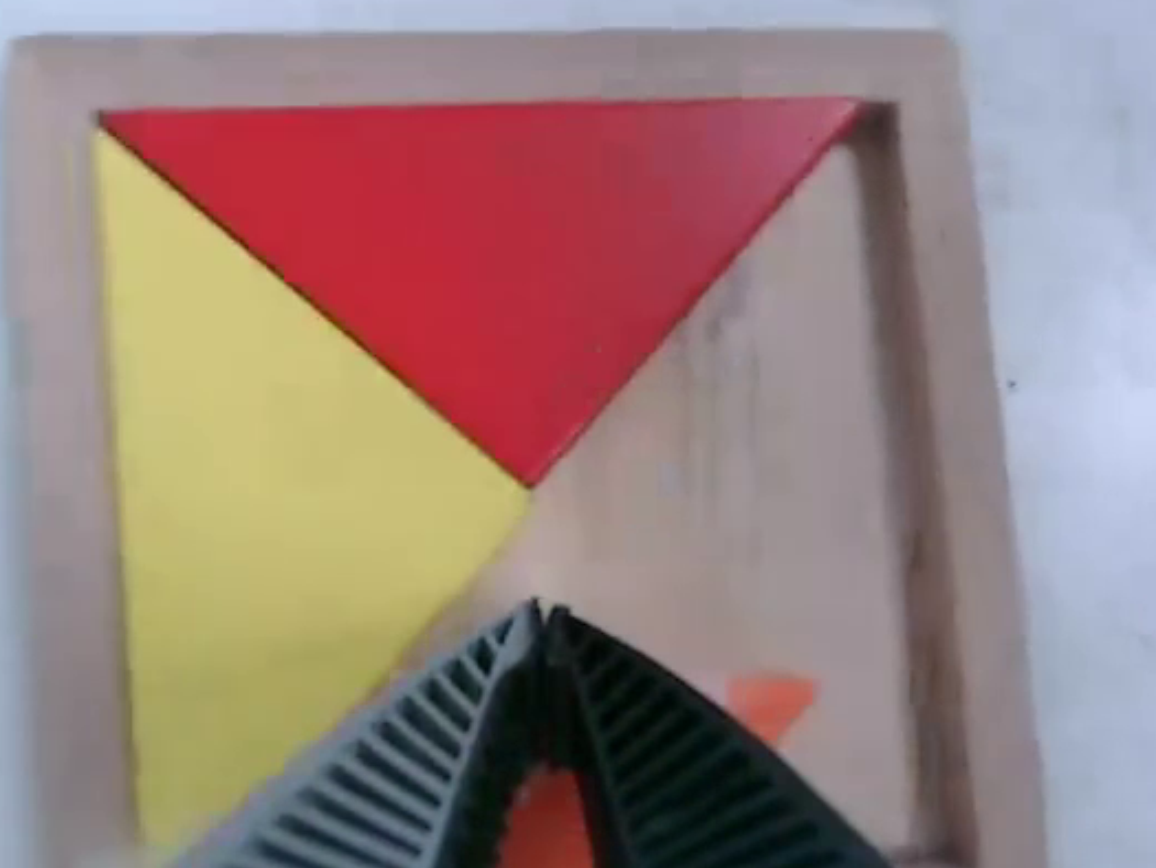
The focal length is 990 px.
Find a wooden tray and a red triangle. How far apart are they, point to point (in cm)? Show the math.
Wooden tray: pixel (954, 371), depth ~ 13.5 cm
Red triangle: pixel (494, 236), depth ~ 12.8 cm
Offset in the image plane ~ 6.4 cm
Depth offset = 13.5 - 12.8 = 0.7 cm
Straight-line distance = sqrt(offset in the image plane**2 + depth offset**2) = sqrt(6.4**2 + 0.7**2) = 6.4 cm
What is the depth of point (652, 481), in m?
0.13
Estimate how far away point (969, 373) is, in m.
0.14
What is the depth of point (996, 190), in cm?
14.4
